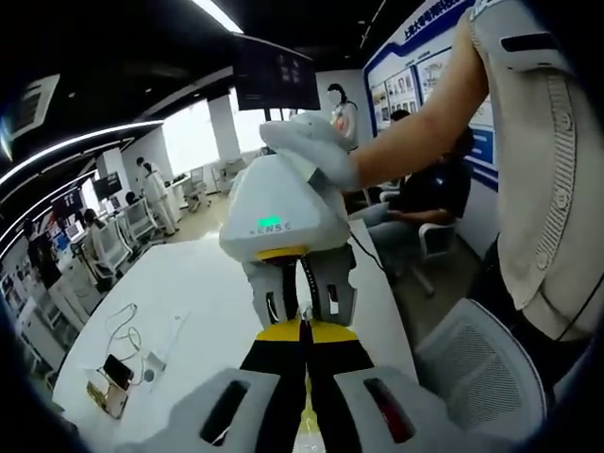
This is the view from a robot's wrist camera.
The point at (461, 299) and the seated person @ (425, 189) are ninety-six centimetres apart.
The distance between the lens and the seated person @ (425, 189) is one hundred one centimetres.
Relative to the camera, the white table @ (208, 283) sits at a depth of sixty centimetres.
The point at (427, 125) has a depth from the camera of twenty centimetres.
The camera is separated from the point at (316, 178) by ten centimetres.
